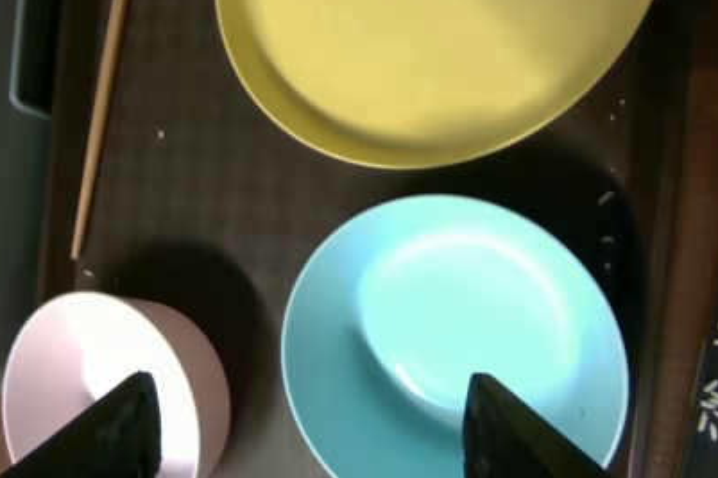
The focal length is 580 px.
[request] Is the claim 'the dark brown serving tray at pixel [224, 201] is not on the left side of the photo' correct?
[reply] no
[request] Would the NumPy slice img[:, img.shape[1] // 2:] include the part of the dark brown serving tray at pixel [224, 201]?
[reply] no
